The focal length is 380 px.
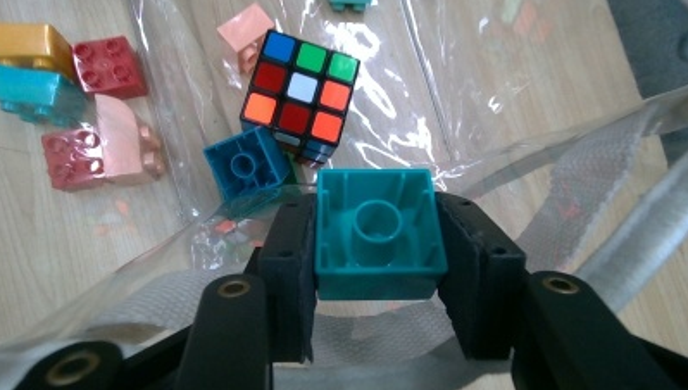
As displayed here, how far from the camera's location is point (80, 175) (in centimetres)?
21.3

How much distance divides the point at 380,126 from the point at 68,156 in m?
0.197

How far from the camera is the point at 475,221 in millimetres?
83

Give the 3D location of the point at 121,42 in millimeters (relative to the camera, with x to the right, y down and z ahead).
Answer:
(-134, -92, 226)

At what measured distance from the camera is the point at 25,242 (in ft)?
0.722

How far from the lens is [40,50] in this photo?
0.673 ft

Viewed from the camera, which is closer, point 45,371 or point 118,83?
point 45,371

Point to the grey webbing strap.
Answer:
(581,175)

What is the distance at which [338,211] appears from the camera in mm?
103

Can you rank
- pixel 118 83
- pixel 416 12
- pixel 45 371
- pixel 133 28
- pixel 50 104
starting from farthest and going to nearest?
pixel 416 12, pixel 133 28, pixel 118 83, pixel 50 104, pixel 45 371

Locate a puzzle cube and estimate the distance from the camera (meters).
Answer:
(299,92), 0.207 meters

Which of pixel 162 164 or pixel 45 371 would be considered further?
pixel 162 164

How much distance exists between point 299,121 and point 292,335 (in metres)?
0.151

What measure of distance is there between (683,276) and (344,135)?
1.045 ft

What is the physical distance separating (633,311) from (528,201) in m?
0.130

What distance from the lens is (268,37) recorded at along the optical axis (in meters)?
0.208

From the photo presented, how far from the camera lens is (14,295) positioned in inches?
8.50

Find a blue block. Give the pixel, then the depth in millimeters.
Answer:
[245,169], 200 millimeters

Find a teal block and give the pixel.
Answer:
(375,232)

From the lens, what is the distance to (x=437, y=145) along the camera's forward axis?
0.285 m

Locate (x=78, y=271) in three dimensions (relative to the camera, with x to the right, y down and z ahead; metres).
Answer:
(-0.160, 0.046, 0.224)
